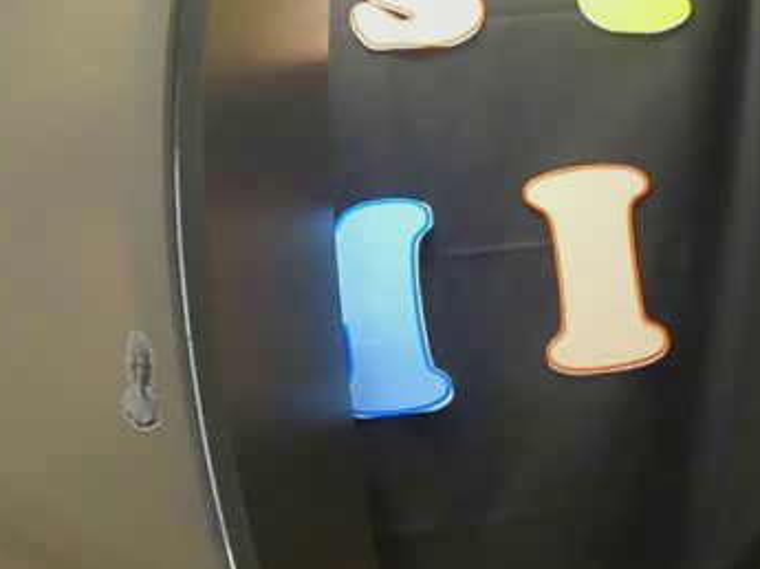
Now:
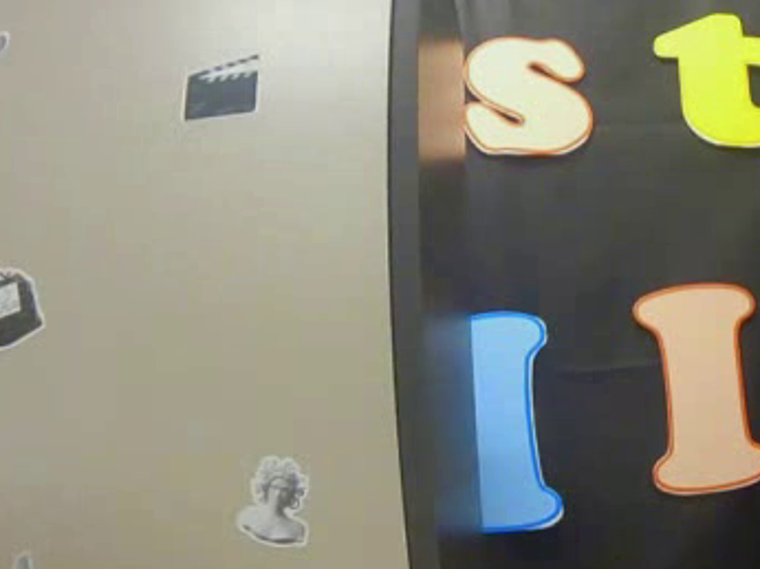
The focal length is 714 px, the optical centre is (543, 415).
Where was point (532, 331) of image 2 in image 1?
[418, 217]
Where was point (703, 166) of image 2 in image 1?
[598, 52]
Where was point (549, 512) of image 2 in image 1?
[439, 394]
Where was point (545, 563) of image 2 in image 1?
[437, 445]
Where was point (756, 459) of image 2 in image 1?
[653, 339]
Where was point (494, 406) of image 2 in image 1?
[377, 292]
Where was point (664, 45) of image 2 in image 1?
out of view
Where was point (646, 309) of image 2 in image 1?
[535, 191]
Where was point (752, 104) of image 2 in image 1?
out of view
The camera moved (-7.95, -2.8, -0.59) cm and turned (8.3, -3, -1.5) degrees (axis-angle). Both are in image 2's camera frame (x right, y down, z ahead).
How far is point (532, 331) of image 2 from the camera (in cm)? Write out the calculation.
In image 1: (418, 217)
Lens distortion: too large to triangulate
Depth: about 76.7 cm
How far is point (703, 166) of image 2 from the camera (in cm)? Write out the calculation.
In image 1: (598, 52)
Lens distortion: too large to triangulate
Depth: about 81.2 cm
